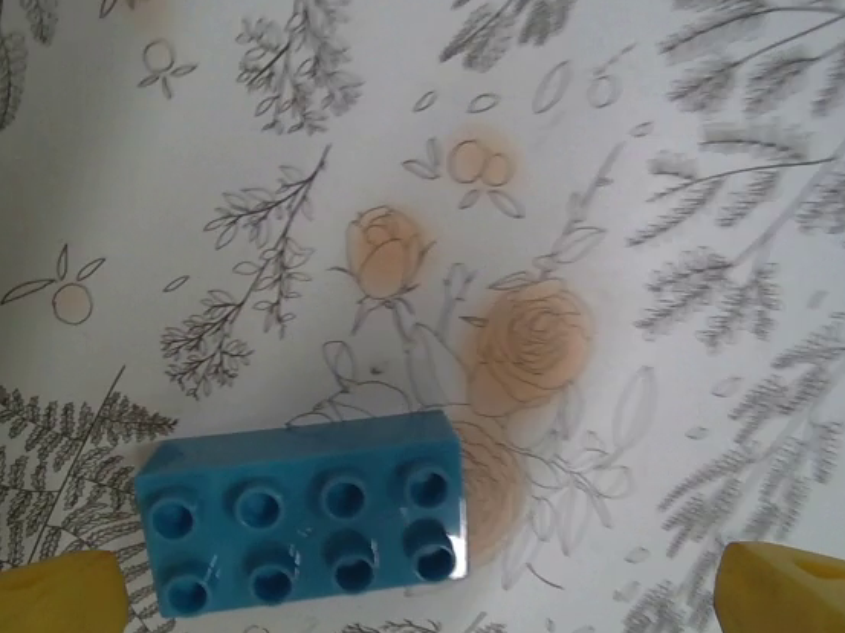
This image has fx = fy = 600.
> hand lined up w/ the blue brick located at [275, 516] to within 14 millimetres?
No.
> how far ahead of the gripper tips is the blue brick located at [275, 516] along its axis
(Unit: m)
0.020 metres.
